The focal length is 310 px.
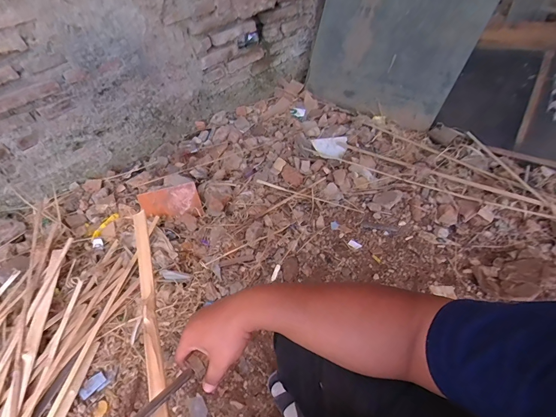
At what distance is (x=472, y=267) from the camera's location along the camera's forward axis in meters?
0.960

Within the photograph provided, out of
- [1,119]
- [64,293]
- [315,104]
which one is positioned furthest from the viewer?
[315,104]

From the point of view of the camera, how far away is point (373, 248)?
1031 mm

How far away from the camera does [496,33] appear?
45.18 inches

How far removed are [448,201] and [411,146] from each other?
32.2 cm

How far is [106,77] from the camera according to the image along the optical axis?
44.27 inches

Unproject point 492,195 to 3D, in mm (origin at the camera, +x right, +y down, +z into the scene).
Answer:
(735, -43, 1067)

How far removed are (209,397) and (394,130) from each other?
1.215 meters

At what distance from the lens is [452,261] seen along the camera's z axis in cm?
97.8

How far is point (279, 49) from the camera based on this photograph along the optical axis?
1588 mm

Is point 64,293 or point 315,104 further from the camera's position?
point 315,104

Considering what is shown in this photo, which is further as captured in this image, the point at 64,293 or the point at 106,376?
the point at 64,293

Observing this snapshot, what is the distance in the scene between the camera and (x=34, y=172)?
3.724 feet

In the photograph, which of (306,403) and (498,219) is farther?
(498,219)

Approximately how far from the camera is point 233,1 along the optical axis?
4.230ft

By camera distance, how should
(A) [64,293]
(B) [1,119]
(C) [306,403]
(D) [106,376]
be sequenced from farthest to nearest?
(B) [1,119], (A) [64,293], (D) [106,376], (C) [306,403]

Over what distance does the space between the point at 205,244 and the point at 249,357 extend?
38.3 centimetres

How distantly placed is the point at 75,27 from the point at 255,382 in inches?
46.89

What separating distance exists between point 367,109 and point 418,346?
132.9 centimetres

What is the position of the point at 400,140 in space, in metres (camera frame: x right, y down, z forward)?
(0.525, -0.291, 1.331)

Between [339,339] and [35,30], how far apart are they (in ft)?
3.960

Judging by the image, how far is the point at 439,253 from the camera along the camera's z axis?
1.005 metres

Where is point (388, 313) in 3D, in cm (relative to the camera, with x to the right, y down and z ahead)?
(12.7, 12.0, 35.7)
